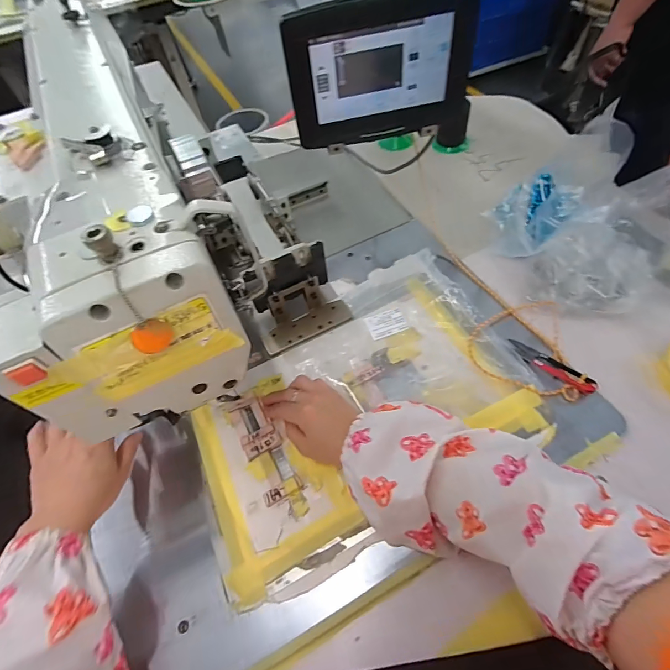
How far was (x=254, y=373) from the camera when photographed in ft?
1.59

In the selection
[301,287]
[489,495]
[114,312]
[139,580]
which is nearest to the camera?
[114,312]

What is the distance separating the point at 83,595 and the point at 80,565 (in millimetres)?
27

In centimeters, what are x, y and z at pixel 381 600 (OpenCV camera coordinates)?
(4.3, 24.5, 34.9)

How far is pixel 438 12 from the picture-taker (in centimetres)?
38.9

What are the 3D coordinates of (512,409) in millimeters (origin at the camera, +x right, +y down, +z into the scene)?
(201, 85, 427)

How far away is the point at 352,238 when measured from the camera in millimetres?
635

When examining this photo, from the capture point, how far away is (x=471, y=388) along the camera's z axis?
443 mm

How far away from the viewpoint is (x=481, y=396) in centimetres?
43.7

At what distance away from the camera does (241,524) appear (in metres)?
0.39

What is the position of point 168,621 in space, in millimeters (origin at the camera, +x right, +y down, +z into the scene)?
(-153, 263, 347)

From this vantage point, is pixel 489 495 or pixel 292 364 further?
pixel 292 364

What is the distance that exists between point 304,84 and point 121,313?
0.33m

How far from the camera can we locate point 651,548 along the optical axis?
0.23m

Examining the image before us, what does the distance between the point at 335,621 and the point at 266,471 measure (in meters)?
0.15

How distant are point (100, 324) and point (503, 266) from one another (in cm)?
51.4

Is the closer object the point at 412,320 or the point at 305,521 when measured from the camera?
the point at 305,521

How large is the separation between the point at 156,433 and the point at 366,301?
0.32 meters

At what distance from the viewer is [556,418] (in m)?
0.42

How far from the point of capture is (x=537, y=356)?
1.515 ft

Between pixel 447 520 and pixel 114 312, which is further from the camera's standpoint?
pixel 447 520

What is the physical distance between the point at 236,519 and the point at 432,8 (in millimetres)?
558

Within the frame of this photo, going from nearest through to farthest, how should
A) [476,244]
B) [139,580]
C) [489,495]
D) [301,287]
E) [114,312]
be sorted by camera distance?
[114,312] → [489,495] → [139,580] → [301,287] → [476,244]
